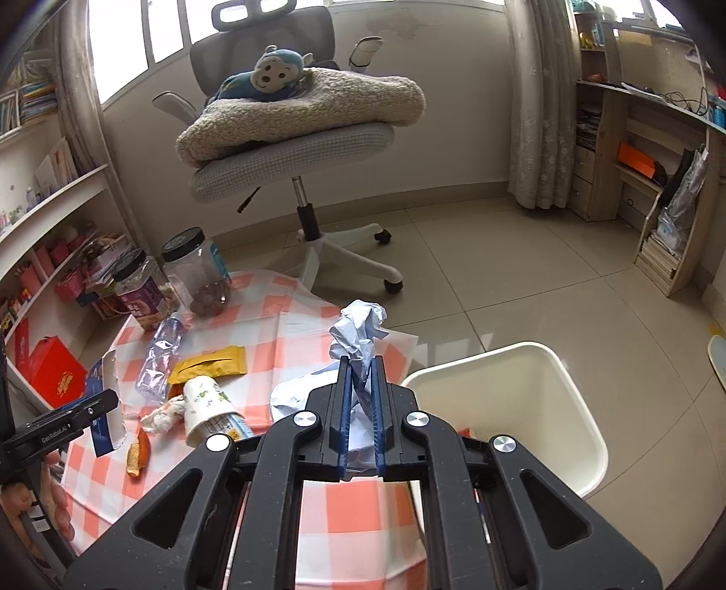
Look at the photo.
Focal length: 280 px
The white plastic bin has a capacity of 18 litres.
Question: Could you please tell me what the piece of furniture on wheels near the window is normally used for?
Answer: It is normally used for sitting on, for example at a desk.

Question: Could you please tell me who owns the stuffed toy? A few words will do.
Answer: Can't tell from the photo.

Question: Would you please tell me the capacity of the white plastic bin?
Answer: The white plastic bin has a capacity of 18 litres.

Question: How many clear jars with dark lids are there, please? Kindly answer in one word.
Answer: Two

Question: Distance of the spot at pixel (204, 363) from the lens? Answer in a sentence.
Answer: The scene depth at the spot at pixel (204, 363) is 371 mm.

